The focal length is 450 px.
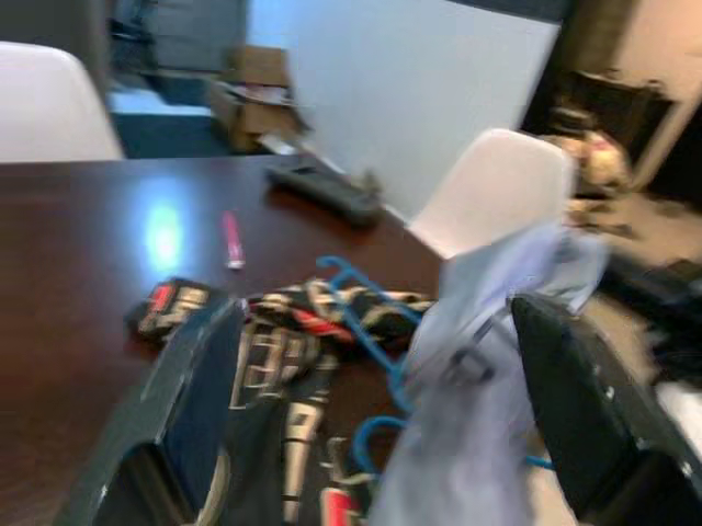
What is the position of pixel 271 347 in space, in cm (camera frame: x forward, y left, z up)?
(41.4, 7.7, -8.5)

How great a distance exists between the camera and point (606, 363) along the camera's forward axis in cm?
7.8

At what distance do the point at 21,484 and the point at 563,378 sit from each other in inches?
14.97

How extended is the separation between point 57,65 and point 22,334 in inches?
34.48

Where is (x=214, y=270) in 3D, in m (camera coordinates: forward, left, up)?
(0.555, 0.175, -0.016)

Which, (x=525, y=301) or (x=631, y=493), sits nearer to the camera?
(x=631, y=493)

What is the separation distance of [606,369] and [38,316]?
0.508 meters

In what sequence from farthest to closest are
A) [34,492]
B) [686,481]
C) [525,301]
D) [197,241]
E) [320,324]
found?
1. [197,241]
2. [320,324]
3. [34,492]
4. [525,301]
5. [686,481]

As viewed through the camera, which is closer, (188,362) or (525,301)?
(188,362)

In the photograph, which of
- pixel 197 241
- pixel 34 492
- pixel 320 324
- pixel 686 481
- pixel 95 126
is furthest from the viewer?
pixel 95 126

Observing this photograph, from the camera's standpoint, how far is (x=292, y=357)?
41.1 cm

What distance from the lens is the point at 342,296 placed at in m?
0.485

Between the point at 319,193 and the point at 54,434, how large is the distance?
0.511m

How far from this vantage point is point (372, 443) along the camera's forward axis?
1.277ft

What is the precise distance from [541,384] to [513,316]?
0.075 feet

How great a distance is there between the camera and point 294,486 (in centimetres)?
31.0

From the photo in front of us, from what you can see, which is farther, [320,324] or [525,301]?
[320,324]

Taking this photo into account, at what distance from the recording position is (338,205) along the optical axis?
732 millimetres

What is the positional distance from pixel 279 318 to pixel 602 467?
38.2 cm

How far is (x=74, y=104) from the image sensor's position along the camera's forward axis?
1034 mm

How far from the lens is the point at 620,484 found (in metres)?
0.069

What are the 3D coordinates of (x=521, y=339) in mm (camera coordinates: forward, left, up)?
(106, -41, -20)

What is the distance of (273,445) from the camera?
334mm
